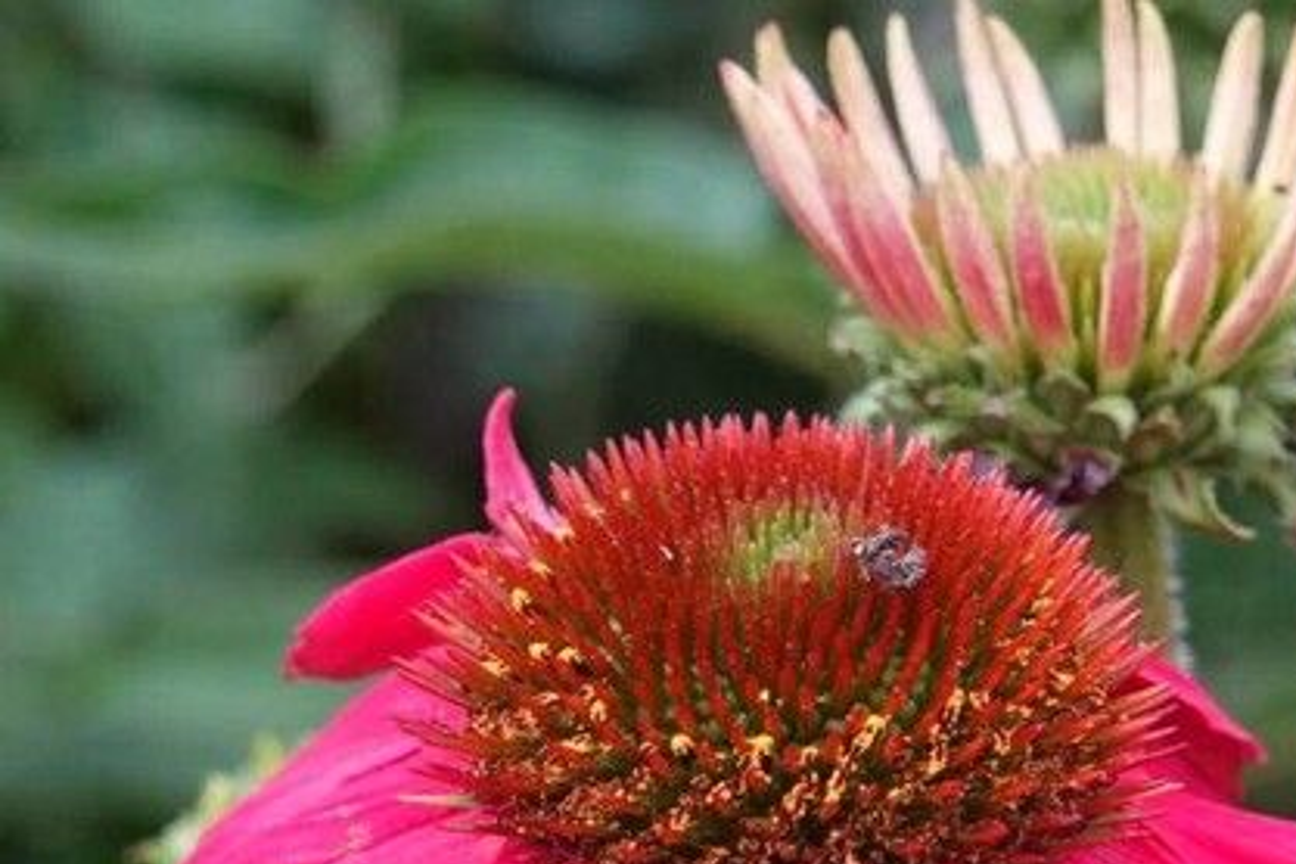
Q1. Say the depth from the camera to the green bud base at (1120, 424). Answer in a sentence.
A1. The green bud base at (1120, 424) lies at roughly 33.8 cm from the camera.

